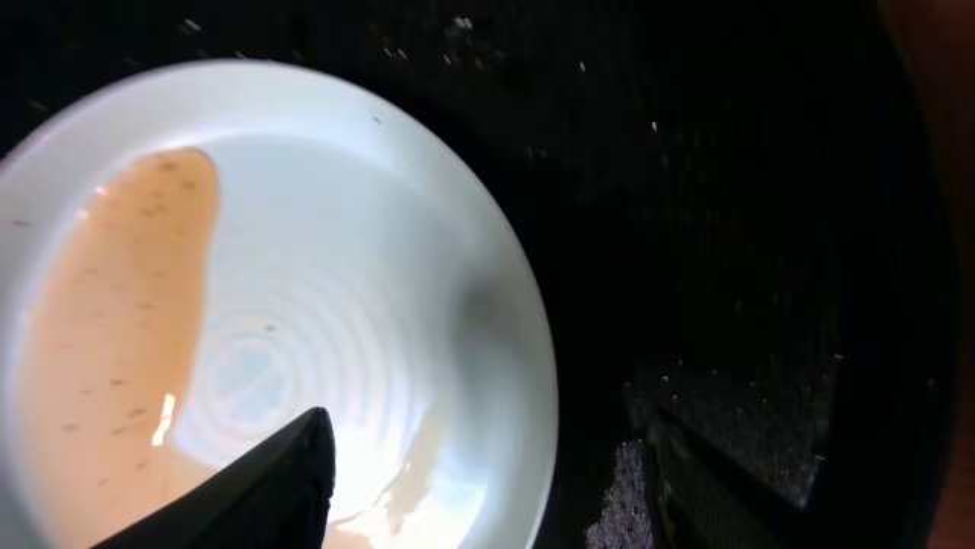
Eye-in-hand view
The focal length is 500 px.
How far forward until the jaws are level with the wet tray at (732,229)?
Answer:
63 mm from the fingertips.
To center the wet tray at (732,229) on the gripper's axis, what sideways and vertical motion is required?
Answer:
Shift 71 mm to the right and 23 mm up.
